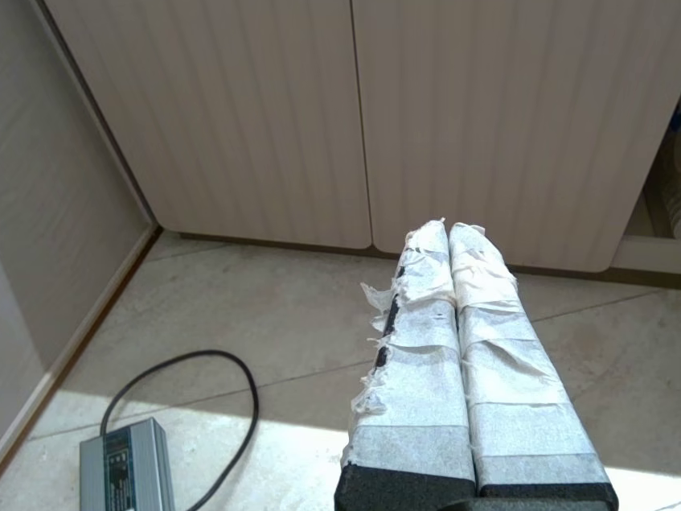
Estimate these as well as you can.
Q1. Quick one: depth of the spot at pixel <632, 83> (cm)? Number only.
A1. 64.4

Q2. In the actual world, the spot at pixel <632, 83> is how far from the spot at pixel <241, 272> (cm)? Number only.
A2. 75.3

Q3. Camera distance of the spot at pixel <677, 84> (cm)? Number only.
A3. 62.7

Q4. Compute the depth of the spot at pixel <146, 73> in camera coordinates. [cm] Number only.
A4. 82.6

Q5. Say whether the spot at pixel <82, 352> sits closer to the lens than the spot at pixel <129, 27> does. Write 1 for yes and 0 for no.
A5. 0

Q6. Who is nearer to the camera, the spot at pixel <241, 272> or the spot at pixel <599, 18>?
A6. spot at pixel <599, 18>

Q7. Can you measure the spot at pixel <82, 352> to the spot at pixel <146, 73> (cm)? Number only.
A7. 49.2

